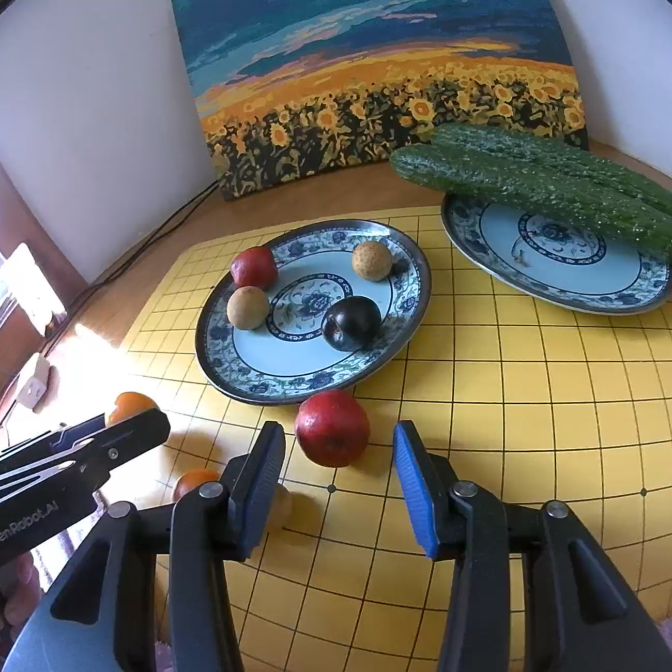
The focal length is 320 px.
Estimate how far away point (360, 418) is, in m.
0.119
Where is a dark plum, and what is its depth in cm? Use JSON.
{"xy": [351, 322], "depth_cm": 14.3}
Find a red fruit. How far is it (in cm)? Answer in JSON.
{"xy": [253, 266], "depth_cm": 19.4}
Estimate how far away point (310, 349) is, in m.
0.171
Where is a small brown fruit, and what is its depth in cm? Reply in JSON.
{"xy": [284, 504], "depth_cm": 11.1}
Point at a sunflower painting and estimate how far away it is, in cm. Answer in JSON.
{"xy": [392, 93], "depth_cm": 27.4}
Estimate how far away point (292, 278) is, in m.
0.215
